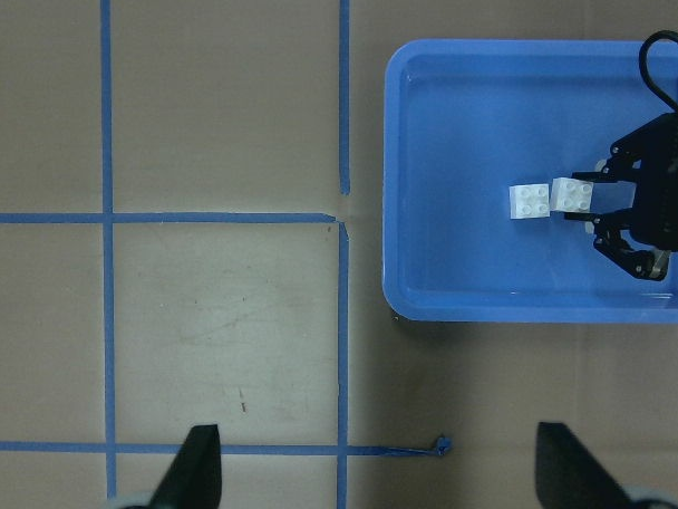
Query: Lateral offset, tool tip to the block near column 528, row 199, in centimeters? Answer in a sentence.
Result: The arm's lateral step to align the jaws with the block near column 528, row 199 is 16.9cm right.
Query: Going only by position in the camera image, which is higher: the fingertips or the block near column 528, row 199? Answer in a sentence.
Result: In the camera image, the block near column 528, row 199 appears higher than the fingertips.
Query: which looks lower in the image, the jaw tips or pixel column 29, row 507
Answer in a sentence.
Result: In the image, pixel column 29, row 507 appears lower than the jaw tips.
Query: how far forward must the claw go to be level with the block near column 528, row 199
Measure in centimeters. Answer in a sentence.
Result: Depth-wise, along the approach, the block near column 528, row 199 lies in front of the fingers by 34.9cm.
